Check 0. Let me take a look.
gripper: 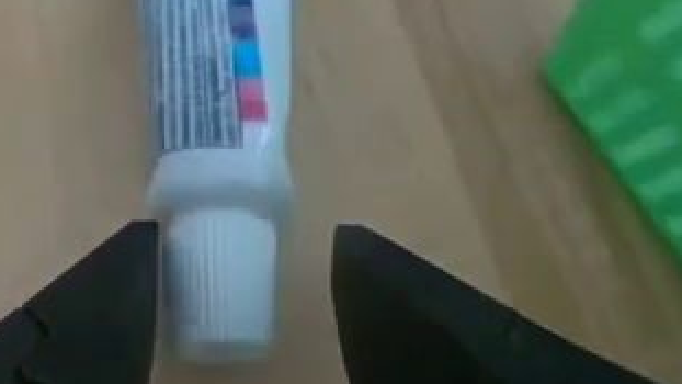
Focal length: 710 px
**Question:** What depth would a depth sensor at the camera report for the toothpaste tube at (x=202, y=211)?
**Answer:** 0.10 m

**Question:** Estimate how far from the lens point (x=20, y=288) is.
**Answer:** 0.11 m

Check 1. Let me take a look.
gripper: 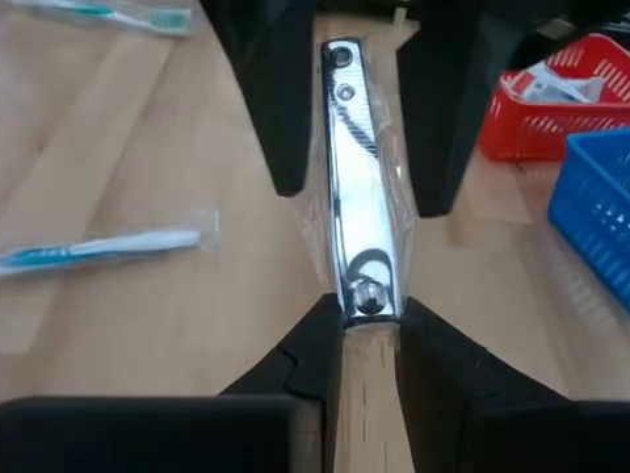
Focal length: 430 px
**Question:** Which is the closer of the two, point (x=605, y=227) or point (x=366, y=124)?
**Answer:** point (x=366, y=124)

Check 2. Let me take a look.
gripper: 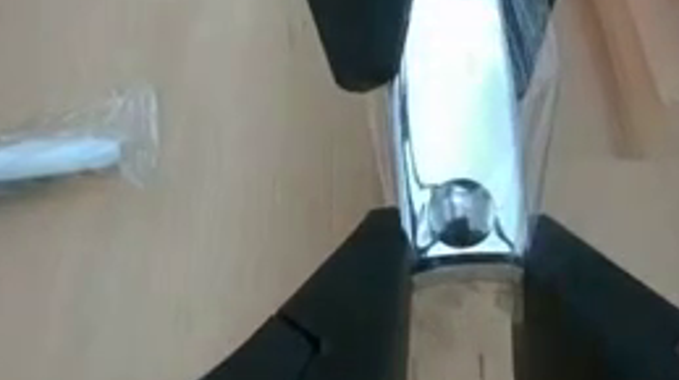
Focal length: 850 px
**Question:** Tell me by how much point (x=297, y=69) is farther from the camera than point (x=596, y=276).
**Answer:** 0.19 m

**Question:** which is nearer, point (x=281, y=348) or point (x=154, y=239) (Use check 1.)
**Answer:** point (x=281, y=348)

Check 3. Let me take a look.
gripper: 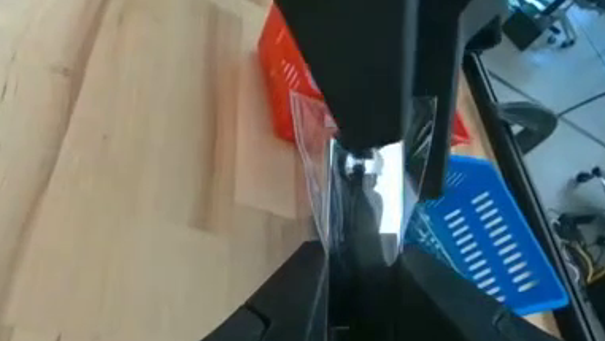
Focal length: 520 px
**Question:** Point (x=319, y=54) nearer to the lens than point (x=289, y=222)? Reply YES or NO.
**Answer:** YES

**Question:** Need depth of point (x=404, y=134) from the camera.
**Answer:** 0.09 m

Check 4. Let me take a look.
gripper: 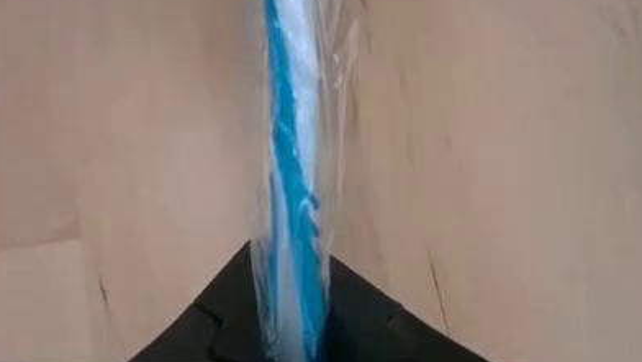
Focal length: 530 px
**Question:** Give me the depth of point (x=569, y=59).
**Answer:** 0.18 m

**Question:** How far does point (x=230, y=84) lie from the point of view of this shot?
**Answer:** 0.17 m

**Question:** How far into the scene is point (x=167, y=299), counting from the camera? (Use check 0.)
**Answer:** 0.10 m

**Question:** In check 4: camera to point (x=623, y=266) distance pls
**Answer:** 0.17 m

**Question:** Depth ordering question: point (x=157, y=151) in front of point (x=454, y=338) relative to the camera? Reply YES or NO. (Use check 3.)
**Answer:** NO

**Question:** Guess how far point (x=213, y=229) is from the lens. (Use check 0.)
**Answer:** 0.10 m

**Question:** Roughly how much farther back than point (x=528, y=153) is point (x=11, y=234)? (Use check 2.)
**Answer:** 0.12 m

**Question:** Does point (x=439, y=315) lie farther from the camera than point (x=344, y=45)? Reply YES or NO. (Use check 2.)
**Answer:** YES

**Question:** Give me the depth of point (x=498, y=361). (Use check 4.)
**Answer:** 0.16 m

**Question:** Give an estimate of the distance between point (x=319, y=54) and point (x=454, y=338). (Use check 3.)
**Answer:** 0.05 m

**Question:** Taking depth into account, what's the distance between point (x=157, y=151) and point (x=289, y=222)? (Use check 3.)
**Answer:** 0.09 m

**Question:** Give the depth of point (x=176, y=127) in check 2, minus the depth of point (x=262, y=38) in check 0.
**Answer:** 0.14 m

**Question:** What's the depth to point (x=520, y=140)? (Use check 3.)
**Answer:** 0.58 m

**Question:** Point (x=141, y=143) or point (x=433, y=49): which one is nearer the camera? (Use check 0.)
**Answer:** point (x=141, y=143)

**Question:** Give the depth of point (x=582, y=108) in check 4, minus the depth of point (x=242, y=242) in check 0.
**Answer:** 0.08 m

